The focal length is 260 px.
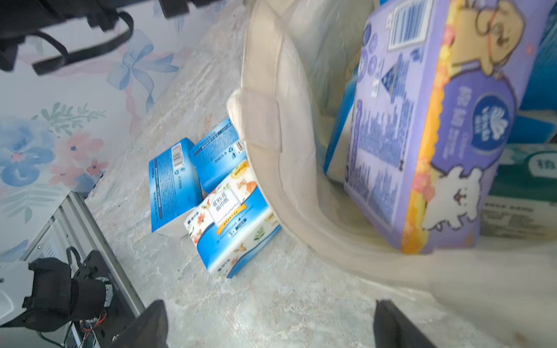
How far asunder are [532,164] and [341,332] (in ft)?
0.847

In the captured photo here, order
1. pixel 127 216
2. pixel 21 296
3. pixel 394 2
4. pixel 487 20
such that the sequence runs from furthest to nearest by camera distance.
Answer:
pixel 127 216
pixel 21 296
pixel 394 2
pixel 487 20

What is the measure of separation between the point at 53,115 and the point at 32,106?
3.8 centimetres

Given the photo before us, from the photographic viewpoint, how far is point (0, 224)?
0.590 meters

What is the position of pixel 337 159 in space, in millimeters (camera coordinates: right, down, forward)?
(58, -14, 262)

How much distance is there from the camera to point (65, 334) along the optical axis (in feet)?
1.612

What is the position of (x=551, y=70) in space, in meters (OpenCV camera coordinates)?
(0.189, -0.067, 0.182)

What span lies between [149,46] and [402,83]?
0.690 m

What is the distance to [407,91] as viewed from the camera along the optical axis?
5.89 inches

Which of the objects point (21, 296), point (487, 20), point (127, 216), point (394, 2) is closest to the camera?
point (487, 20)

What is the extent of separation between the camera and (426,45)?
136mm

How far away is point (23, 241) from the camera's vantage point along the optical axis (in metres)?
0.639

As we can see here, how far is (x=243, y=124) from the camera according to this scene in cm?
17.1

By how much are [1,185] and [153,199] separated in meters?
0.408

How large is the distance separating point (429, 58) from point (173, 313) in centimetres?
46.8

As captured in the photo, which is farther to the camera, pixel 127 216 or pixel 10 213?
pixel 10 213

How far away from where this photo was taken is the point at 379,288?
1.084 feet

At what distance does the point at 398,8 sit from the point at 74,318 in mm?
585

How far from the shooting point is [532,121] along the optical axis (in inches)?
7.88

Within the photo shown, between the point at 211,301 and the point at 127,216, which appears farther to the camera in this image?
the point at 127,216

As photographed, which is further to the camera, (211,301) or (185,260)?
(185,260)

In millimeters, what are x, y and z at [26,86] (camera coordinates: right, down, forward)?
(-507, -165, 520)

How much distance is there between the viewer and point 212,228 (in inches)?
14.62
